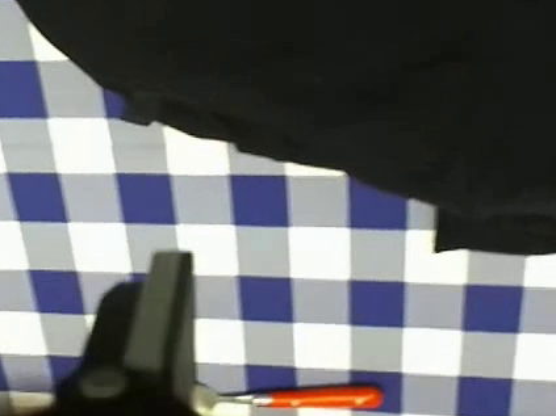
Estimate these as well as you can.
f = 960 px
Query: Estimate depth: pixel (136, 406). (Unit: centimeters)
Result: 11.2 cm
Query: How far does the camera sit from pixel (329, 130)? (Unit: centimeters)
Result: 59.3 cm
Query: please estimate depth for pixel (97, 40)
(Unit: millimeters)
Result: 573 mm
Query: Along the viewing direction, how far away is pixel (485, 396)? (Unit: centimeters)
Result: 74.4 cm
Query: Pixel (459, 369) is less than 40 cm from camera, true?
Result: no
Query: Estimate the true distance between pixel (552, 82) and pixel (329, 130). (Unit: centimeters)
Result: 13.5 cm
